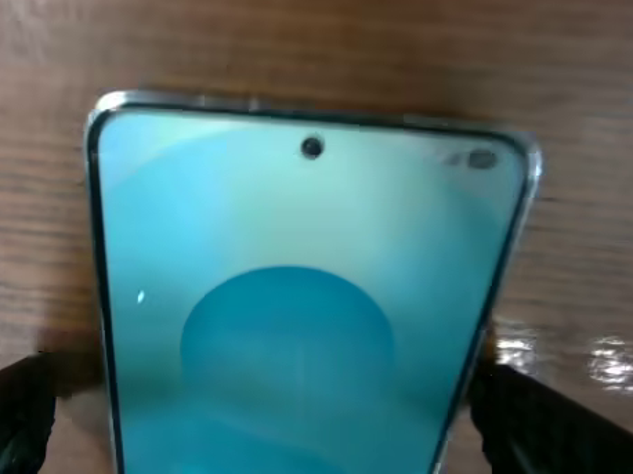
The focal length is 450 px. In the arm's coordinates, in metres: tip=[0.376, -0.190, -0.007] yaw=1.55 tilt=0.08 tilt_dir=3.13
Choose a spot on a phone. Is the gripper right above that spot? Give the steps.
Phone: pixel (306, 231)
Going straight down, the gripper lands at: (267, 385)
Offset right in the picture ≈ 0.006 m
Offset up in the picture ≈ 0.038 m
Picture right, in the arm's axes = (cos(yaw), sin(yaw)) = (cos(1.55), sin(1.55)) = (0.021, 1.000)
Picture up, in the arm's axes = (-sin(yaw), cos(yaw)) = (-1.000, 0.021)
Move = offset right · picture right + offset up · picture up = 0.006 · (0.021, 1.000) + 0.038 · (-1.000, 0.021) = (-0.038, 0.007) m
Goal = tip + move = (0.376, -0.190) + (-0.038, 0.007) = (0.338, -0.183) m
Distance to move = √((-0.038)² + 0.007²) = 0.039 m
Lined up (within 0.02 m)? 0.039 ≥ 0.02, so no
